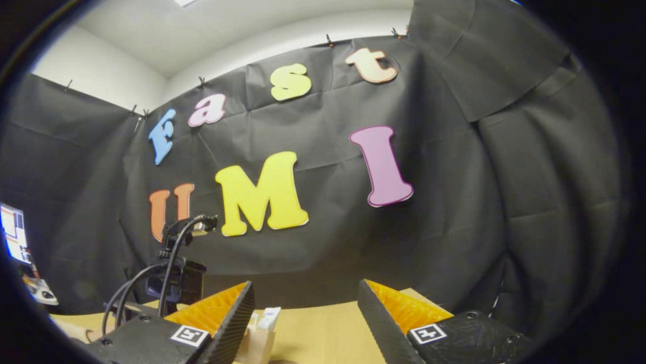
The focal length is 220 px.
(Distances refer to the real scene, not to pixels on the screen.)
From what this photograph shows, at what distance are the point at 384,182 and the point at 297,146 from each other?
1.193 feet

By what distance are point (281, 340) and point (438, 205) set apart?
0.650 meters

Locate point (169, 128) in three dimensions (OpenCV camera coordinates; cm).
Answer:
(-94.8, -39.4, 100.4)

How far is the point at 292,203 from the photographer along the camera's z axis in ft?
2.332

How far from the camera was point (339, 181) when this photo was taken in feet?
2.241

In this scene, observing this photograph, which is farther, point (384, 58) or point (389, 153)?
point (384, 58)

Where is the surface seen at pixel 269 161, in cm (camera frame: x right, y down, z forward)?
(-20.7, -9.2, 78.8)

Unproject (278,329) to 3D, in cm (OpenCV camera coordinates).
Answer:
(-12.4, 50.1, 46.8)

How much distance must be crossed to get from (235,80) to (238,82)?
0.041 m

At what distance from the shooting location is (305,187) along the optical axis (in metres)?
0.718

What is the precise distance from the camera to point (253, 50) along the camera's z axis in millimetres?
1848

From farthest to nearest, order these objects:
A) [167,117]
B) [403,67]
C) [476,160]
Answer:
[167,117] > [403,67] > [476,160]

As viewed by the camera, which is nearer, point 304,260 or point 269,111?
point 304,260

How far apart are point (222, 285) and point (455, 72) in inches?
53.46

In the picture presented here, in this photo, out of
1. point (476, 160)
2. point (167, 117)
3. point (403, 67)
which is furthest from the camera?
point (167, 117)

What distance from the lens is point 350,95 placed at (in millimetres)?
826

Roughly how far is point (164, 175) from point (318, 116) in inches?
33.89

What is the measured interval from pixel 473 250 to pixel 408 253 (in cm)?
23.7

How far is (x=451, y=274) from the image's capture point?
53.2 centimetres

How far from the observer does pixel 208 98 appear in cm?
103.8

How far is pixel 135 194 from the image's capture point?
839 mm

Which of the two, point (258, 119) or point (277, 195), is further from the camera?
point (258, 119)

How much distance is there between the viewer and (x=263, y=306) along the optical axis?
0.629 metres
